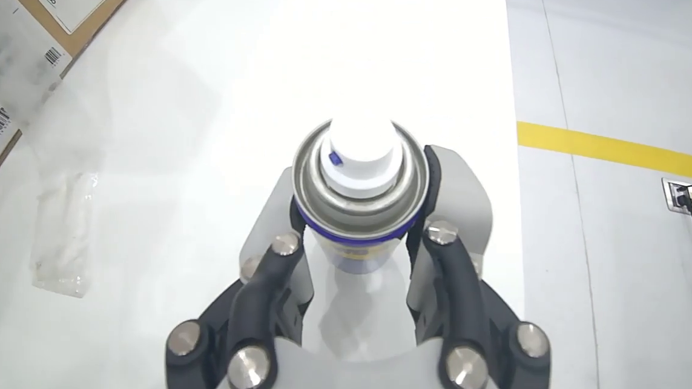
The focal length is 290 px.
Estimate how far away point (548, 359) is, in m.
0.064
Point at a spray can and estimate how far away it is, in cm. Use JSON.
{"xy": [359, 172], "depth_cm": 7.5}
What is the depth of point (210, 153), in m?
0.198
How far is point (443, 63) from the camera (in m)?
0.238
